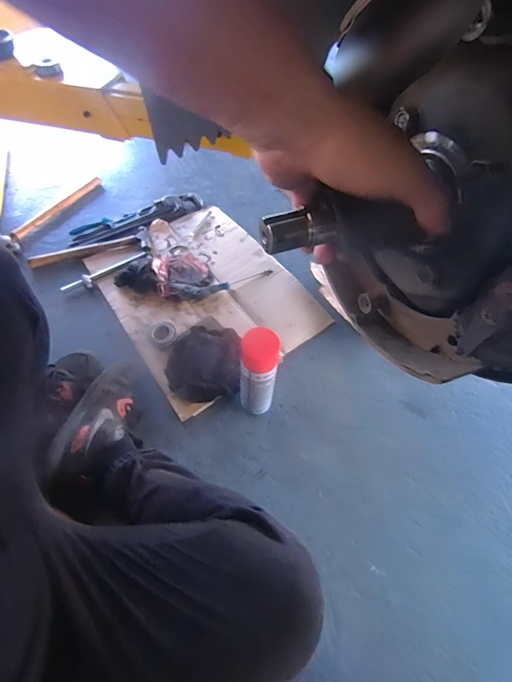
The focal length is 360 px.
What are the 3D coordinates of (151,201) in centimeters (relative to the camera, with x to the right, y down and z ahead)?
(-33.4, -45.1, 110.1)

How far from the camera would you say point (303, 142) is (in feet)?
0.638

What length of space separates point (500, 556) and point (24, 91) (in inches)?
50.57

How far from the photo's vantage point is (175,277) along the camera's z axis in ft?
3.093

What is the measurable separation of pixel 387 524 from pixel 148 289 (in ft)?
2.386

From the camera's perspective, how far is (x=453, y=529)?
0.686 meters

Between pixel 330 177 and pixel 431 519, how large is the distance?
2.267 ft

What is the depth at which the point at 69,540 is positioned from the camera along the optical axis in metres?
0.430

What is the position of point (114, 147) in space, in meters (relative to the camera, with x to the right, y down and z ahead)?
(-0.657, -0.903, 1.567)

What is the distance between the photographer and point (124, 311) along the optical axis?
903mm

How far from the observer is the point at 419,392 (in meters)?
0.807

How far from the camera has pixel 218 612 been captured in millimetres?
394

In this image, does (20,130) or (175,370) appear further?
(20,130)

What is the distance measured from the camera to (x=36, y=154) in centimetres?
150.7

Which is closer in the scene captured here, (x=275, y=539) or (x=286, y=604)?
(x=286, y=604)

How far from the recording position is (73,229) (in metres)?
1.047

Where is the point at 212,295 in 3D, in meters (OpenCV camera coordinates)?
(-0.113, -0.122, 0.924)

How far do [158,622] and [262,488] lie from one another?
0.327 metres

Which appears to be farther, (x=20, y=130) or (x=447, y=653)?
(x=20, y=130)

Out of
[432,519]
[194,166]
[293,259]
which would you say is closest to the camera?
[432,519]

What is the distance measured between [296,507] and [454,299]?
53.1 cm

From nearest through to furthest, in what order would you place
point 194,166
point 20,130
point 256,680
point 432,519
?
point 256,680
point 432,519
point 194,166
point 20,130

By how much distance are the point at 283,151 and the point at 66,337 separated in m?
0.804
